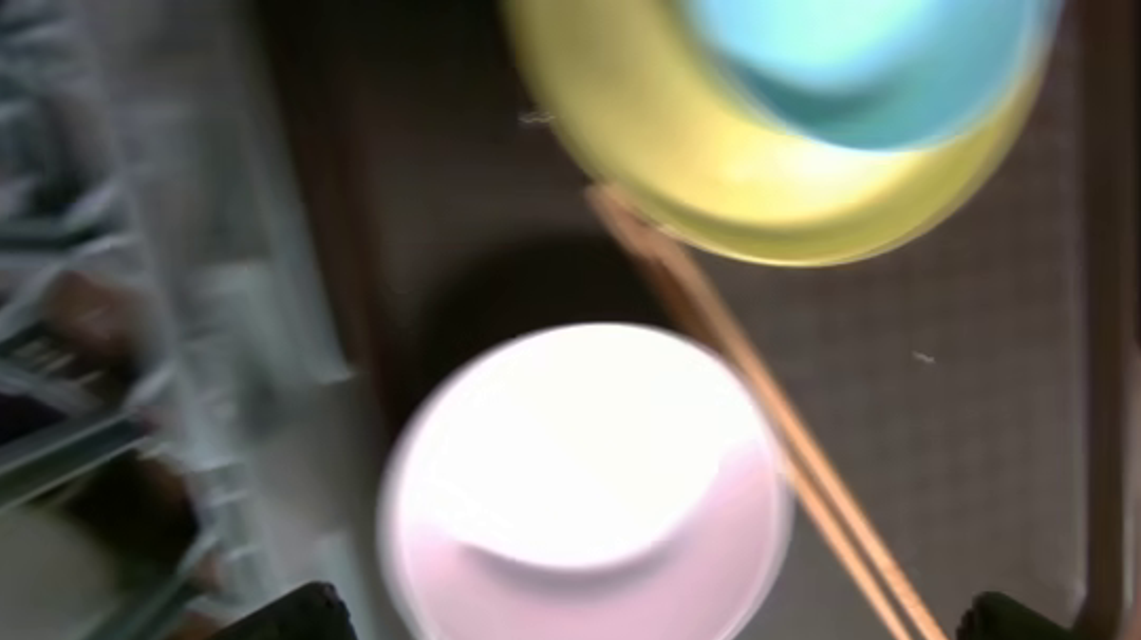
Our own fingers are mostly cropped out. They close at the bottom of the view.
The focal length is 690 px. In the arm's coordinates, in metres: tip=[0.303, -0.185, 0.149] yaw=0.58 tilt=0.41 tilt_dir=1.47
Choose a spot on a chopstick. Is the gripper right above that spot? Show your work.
Chopstick: pixel (696, 305)
Going straight down, the gripper lands at: (539, 415)
Offset right in the image ~ 0.057 m
Offset up in the image ~ 0.039 m
Image right, in the arm's axes = (cos(yaw), sin(yaw)) = (cos(0.58), sin(0.58)) = (0.836, 0.548)
Image up, in the arm's axes = (-sin(yaw), cos(yaw)) = (-0.548, 0.836)
Move = offset right * image right + offset up * image up = 0.057 * (0.836, 0.548) + 0.039 * (-0.548, 0.836) = (0.026, 0.064) m
Target = tip + move = (0.303, -0.185) + (0.026, 0.064) = (0.329, -0.121) m
Length of the move = sqrt(0.026**2 + 0.064**2) = 0.069 m
Lined up (within 0.02 m)? 0.069 >= 0.02, so no
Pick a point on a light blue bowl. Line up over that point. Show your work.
Light blue bowl: pixel (877, 74)
Going straight down, the gripper lands at: (539, 415)
Offset right in the image ~ 0.120 m
Offset up in the image ~ 0.121 m
Image right, in the arm's axes = (cos(yaw), sin(yaw)) = (cos(0.58), sin(0.58)) = (0.836, 0.548)
Image up, in the arm's axes = (-sin(yaw), cos(yaw)) = (-0.548, 0.836)
Move = offset right * image right + offset up * image up = 0.120 * (0.836, 0.548) + 0.121 * (-0.548, 0.836) = (0.034, 0.167) m
Target = tip + move = (0.303, -0.185) + (0.034, 0.167) = (0.337, -0.018) m
Length of the move = sqrt(0.034**2 + 0.167**2) = 0.170 m
Lined up before moving (within 0.02 m)? 0.170 >= 0.02, so no
